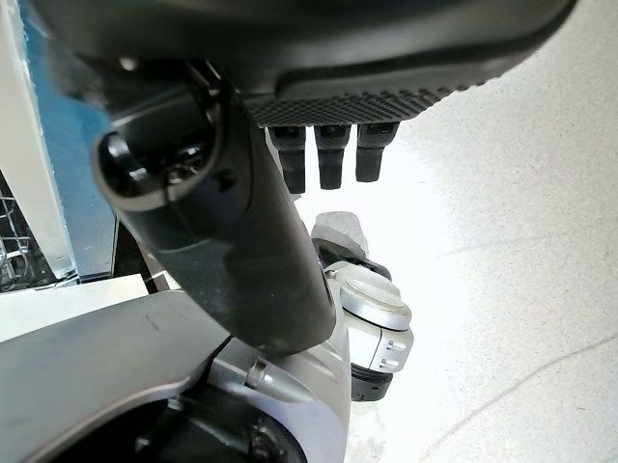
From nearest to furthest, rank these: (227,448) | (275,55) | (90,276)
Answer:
1. (275,55)
2. (227,448)
3. (90,276)

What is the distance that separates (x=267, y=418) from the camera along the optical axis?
9.9cm

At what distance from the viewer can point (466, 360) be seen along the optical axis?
577 millimetres

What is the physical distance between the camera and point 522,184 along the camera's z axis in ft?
1.835

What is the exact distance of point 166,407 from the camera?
0.085 metres

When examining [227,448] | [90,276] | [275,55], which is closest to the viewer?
[275,55]

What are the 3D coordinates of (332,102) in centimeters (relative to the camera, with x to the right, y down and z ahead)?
(0.6, -3.7, 7.8)

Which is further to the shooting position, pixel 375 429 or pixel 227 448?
pixel 375 429

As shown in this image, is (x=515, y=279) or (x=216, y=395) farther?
(x=515, y=279)

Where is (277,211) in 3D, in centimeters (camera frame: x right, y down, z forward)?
(-0.7, -0.7, 6.7)

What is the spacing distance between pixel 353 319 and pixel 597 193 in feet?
1.916

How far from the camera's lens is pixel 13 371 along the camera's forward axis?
2.87 inches

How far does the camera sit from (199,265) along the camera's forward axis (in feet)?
0.210

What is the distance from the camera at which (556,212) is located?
1.797 ft

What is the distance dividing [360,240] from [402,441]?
1.383 ft

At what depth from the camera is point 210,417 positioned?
8.9cm

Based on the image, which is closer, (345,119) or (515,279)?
(345,119)

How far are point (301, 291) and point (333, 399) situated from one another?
0.061 m

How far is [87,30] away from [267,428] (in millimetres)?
107

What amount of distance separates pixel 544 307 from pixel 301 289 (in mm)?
648

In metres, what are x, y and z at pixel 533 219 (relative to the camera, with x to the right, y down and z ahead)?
(0.424, -0.041, 0.555)

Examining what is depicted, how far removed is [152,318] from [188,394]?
3.5 centimetres

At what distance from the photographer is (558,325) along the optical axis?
54.4 cm
